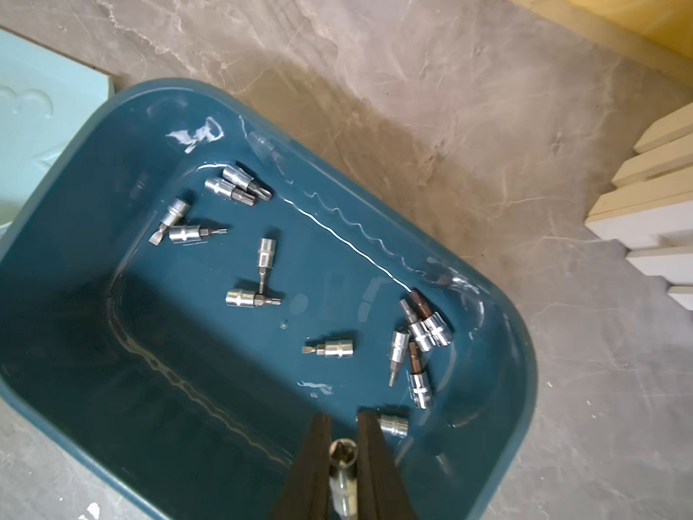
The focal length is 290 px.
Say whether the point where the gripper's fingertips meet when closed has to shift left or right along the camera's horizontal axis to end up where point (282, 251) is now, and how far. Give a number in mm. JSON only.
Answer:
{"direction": "left", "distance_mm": 42}

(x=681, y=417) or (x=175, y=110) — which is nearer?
(x=175, y=110)

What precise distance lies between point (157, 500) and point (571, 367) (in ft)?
0.833

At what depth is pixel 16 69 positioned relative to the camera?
0.200 metres

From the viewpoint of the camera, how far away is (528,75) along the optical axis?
21.9cm

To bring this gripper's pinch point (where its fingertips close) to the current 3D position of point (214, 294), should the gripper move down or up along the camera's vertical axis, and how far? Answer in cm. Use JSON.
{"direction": "up", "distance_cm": 2.9}

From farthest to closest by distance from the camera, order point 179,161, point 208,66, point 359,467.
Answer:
point 208,66 > point 179,161 > point 359,467

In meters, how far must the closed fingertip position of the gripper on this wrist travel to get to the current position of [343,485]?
0.018

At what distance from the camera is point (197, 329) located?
193mm

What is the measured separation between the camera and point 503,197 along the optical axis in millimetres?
212

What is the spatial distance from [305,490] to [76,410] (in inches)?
5.76

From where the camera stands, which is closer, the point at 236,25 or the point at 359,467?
the point at 359,467

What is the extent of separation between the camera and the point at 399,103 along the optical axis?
0.213 metres

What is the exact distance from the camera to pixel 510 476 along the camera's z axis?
199 mm

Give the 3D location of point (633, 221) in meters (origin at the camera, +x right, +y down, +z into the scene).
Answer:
(0.172, -0.022, 0.180)

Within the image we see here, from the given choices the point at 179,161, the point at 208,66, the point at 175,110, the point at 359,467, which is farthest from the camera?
the point at 208,66

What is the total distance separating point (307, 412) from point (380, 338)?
0.066m

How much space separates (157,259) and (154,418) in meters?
0.092

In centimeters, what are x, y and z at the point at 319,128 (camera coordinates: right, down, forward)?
(-1.9, -8.8, 21.0)

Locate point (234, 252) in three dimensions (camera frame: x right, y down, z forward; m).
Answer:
(-0.076, -0.005, 0.197)

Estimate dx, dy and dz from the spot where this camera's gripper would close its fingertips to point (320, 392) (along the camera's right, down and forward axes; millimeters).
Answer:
(-15, 30, 97)

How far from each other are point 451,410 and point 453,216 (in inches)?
4.66

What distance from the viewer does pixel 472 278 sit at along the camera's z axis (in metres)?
0.141

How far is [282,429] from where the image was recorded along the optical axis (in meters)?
0.191

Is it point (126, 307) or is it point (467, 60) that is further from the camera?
point (467, 60)

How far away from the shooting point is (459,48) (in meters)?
0.218

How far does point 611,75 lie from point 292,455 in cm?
34.0
